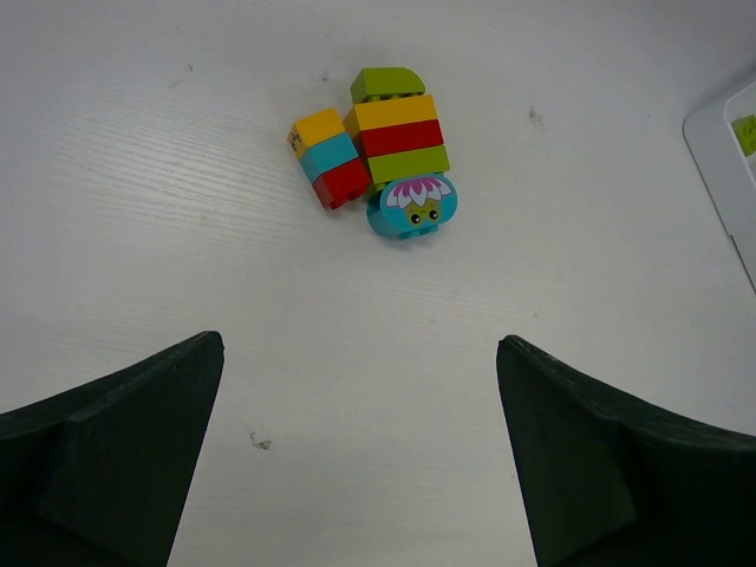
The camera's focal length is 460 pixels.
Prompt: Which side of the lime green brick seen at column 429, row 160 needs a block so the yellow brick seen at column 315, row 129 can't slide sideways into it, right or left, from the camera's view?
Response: left

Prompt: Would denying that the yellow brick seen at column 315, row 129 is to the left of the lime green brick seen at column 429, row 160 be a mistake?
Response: yes

